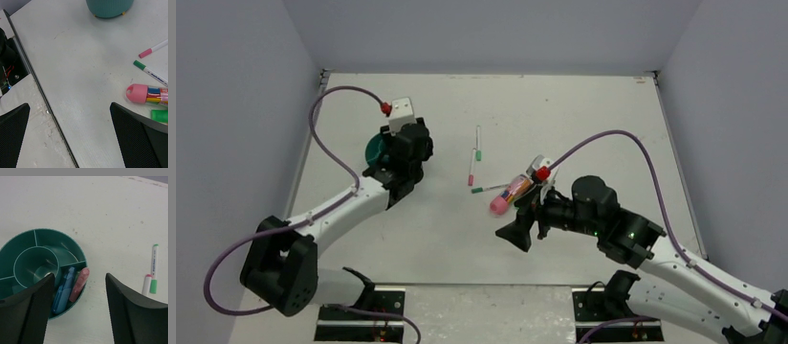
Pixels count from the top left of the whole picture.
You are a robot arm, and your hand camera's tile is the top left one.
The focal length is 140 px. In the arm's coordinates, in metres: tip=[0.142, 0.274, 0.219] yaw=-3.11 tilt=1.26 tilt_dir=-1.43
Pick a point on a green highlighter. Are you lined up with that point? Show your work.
Green highlighter: at (162, 115)
Going straight down, the gripper lands at: (98, 122)
Offset right in the image ~ 0.136 m
Offset up in the image ~ 0.008 m
Image right, in the arm's axes = (cos(yaw), sin(yaw)) = (cos(-3.11), sin(-3.11)) = (-1.000, -0.032)
Image up, in the arm's axes = (-sin(yaw), cos(yaw)) = (0.032, -1.000)
Move = offset right * image right + offset up * image up = 0.136 * (-1.000, -0.032) + 0.008 * (0.032, -1.000) = (-0.136, -0.012) m
Goal = tip + move = (0.142, 0.274) + (-0.136, -0.012) = (0.006, 0.262) m
Length of the move = sqrt((-0.136)**2 + (-0.012)**2) = 0.137 m
Lined up (within 0.02 m)? 0.137 >= 0.02, so no
